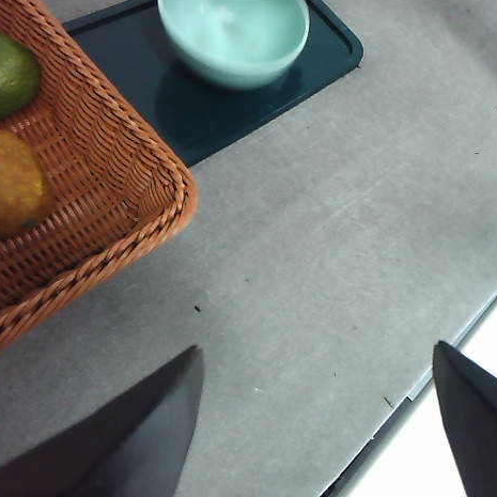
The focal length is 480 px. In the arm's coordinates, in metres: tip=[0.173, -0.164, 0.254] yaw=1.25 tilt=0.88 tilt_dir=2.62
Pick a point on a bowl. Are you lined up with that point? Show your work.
Bowl: pixel (234, 28)
Spot straight below the gripper: (237, 450)
Gap right in the picture: about -0.035 m
Gap up in the picture: about 0.355 m
Picture right, in the arm's axes = (cos(yaw), sin(yaw)) = (cos(1.25), sin(1.25)) = (0.315, 0.949)
Picture up, in the arm's axes = (-sin(yaw), cos(yaw)) = (-0.949, 0.315)
Move = gap right * picture right + gap up * picture up = -0.035 * (0.315, 0.949) + 0.355 * (-0.949, 0.315) = (-0.348, 0.079) m
Goal = tip + move = (0.173, -0.164) + (-0.348, 0.079) = (-0.175, -0.085) m
Length of the move = sqrt((-0.348)^2 + 0.079^2) = 0.357 m
Lined up (within 0.02 m)? 0.357 >= 0.02, so no
